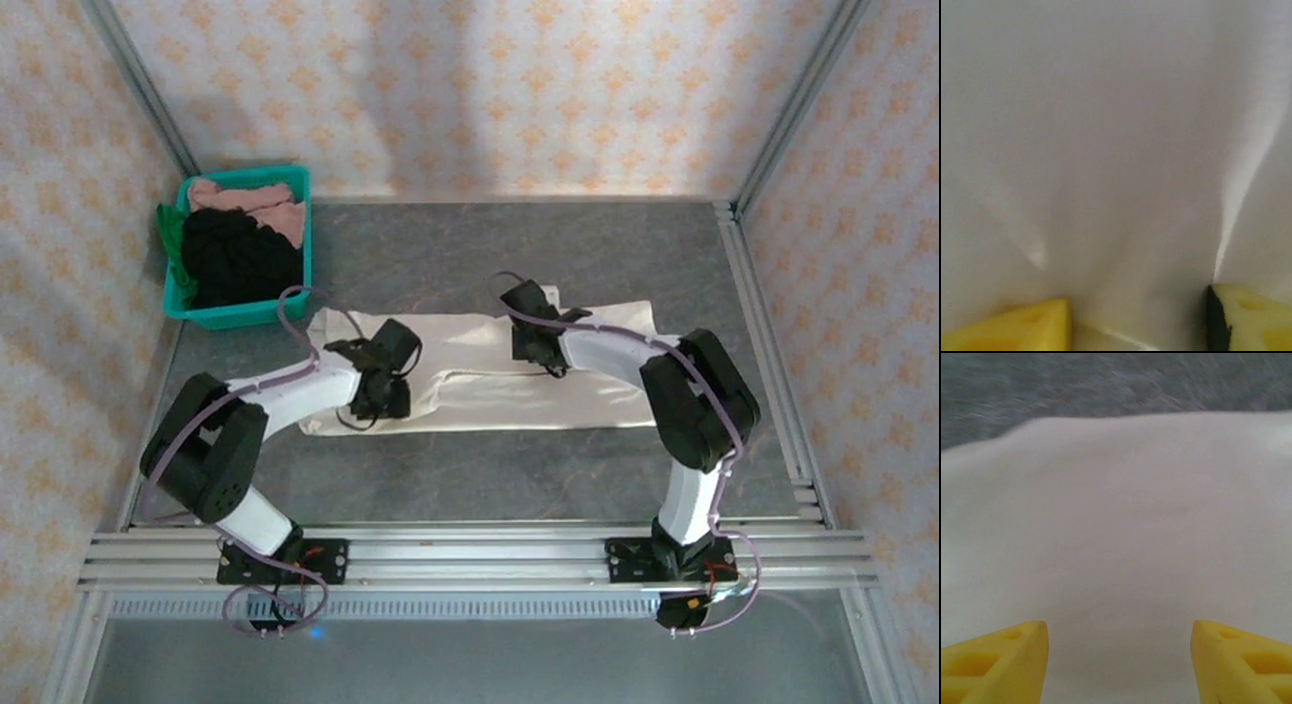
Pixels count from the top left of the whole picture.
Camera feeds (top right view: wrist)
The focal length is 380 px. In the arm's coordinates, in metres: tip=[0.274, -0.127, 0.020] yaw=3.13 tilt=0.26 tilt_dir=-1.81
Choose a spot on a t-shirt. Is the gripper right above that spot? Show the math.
T-shirt: pixel (1138, 80)
Where the gripper would land: (1135, 289)
Gap right in the image ≈ 0.001 m
Gap up in the image ≈ 0.055 m
Image right, in the arm's axes = (cos(yaw), sin(yaw)) = (cos(3.13), sin(3.13)) = (-1.000, 0.012)
Image up, in the arm's axes = (-sin(yaw), cos(yaw)) = (-0.012, -1.000)
Move = gap right * image right + gap up * image up = 0.001 * (-1.000, 0.012) + 0.055 * (-0.012, -1.000) = (-0.002, -0.055) m
New position = tip + move = (0.274, -0.127) + (-0.002, -0.055) = (0.272, -0.182) m
Length of the move = sqrt((-0.002)^2 + (-0.055)^2) = 0.055 m
Lined up (within 0.02 m)? 0.055 >= 0.02, so no
